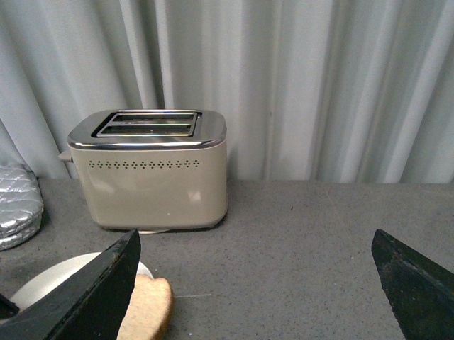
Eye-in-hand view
Picture-wise, does getting the toaster to the bread require moving it down or up?
a: down
b: up

a

To avoid the bread, does the gripper go right or left?
a: right
b: left

a

Which way do we move the toaster to line it up with the gripper, right or left in the photo?
a: left
b: right

b

